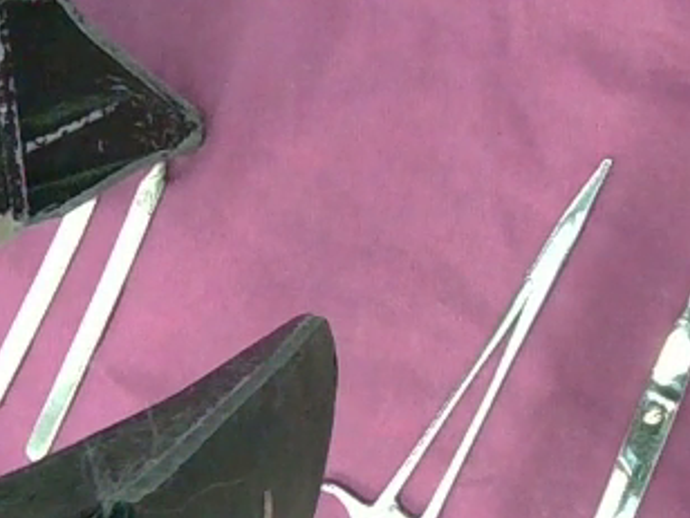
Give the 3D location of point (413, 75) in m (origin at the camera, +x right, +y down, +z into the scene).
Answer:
(0.023, -0.061, 0.323)

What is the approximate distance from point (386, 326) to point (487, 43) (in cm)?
9.8

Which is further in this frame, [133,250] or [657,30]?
[133,250]

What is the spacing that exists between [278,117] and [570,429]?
0.144 m

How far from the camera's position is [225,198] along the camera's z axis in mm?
344

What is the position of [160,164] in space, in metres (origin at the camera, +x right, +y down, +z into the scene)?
(-0.062, -0.033, 0.353)

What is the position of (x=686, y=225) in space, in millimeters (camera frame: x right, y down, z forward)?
(104, -10, 283)

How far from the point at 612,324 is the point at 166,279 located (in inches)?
6.02

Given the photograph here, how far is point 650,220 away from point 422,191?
0.246 feet

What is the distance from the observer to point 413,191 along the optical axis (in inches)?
12.52

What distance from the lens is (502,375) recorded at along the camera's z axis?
299mm

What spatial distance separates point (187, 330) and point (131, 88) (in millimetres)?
82

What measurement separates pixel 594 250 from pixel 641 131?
4.0 centimetres

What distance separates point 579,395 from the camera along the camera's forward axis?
28.9 centimetres

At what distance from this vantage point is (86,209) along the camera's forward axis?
14.28 inches

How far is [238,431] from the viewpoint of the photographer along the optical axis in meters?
0.106

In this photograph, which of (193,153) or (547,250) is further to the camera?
(193,153)

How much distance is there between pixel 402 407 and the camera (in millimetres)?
310

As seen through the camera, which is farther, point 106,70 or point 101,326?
point 101,326

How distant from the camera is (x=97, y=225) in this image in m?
0.361

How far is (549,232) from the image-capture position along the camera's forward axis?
29.9 cm
